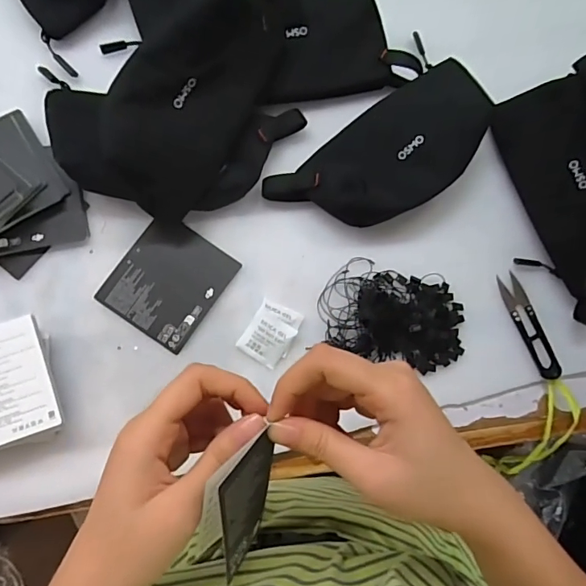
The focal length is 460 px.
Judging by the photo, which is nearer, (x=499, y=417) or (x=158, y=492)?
(x=158, y=492)

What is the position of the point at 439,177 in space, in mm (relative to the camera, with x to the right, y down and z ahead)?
(132, -104, 410)

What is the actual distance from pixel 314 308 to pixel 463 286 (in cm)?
14.3

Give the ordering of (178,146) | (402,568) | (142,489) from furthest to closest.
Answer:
(178,146)
(402,568)
(142,489)

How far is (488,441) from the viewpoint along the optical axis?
42.2 cm

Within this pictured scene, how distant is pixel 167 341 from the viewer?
0.399 m

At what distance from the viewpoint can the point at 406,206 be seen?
41.1 cm

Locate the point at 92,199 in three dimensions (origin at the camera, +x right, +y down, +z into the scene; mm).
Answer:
(-180, -85, 412)

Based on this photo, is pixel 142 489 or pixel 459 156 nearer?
pixel 142 489

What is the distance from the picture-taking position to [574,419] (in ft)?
1.349

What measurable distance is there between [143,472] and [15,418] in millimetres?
204

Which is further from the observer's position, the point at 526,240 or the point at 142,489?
the point at 526,240

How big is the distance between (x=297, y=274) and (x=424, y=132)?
17.0 centimetres

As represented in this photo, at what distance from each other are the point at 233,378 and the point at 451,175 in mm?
286

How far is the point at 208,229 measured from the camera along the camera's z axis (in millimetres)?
413

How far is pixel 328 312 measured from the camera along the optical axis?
41.4 cm

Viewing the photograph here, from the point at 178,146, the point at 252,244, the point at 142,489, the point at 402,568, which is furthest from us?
the point at 252,244

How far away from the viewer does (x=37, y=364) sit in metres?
0.358

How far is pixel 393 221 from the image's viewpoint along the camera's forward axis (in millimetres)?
438

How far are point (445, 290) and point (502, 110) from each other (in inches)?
7.25

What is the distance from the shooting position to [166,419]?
0.739 ft

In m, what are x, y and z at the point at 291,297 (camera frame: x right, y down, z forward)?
(-0.001, 0.004, 0.414)

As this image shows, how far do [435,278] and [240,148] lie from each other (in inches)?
8.35
